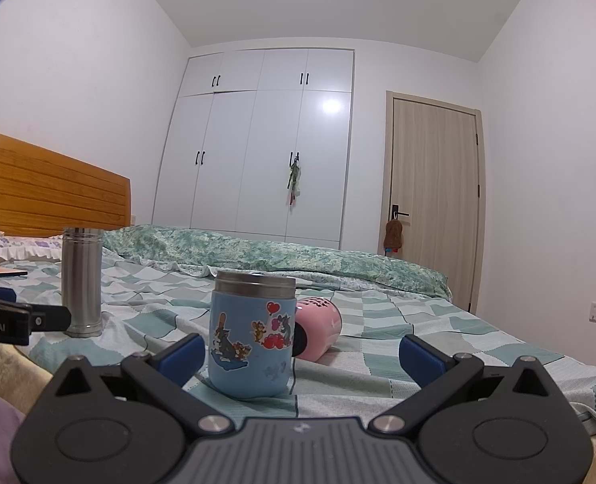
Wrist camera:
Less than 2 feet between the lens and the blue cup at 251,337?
yes
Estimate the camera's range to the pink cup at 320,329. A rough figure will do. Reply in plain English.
From the viewpoint of this photo, the pink cup at 320,329 is 1 foot away.
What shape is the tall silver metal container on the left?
A tall cylinder
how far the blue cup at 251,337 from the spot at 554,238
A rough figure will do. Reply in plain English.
The blue cup at 251,337 and the spot at 554,238 sit about 6 feet from each other.
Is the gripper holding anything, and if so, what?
No, the gripper's jaws are open and not holding anything.
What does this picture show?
A bedroom seen from a gripper camera, with a blue stickered cup, a pink object and a silver metal container on a bed, and white wardrobes and a wooden door behind.
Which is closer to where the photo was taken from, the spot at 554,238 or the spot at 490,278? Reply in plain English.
Of the spot at 554,238 and the spot at 490,278, the lower depth value goes to the spot at 554,238.
